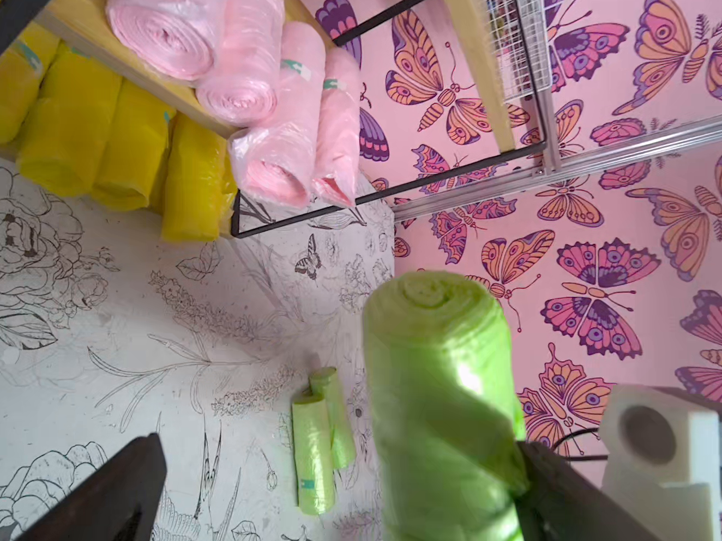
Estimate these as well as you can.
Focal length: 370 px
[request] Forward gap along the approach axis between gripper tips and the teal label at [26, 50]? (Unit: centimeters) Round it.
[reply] Approx. 23 centimeters
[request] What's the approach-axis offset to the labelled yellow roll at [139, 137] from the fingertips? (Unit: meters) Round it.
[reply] Approx. 0.28 meters
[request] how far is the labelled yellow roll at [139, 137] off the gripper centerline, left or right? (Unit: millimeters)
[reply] Left by 182 millimeters
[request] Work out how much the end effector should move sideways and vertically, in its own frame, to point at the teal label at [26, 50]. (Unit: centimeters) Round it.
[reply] Left by 22 centimeters; up by 9 centimeters
